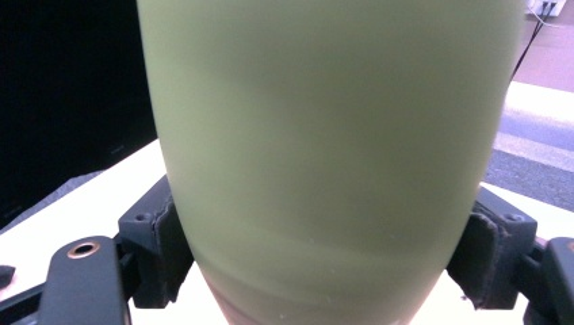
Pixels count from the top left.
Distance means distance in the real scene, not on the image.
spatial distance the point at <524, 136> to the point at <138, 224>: 190.4 centimeters
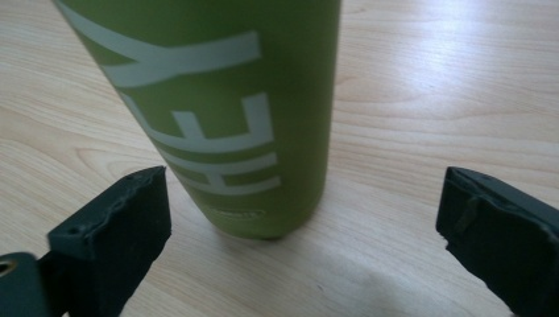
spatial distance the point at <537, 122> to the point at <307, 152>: 16.1 centimeters
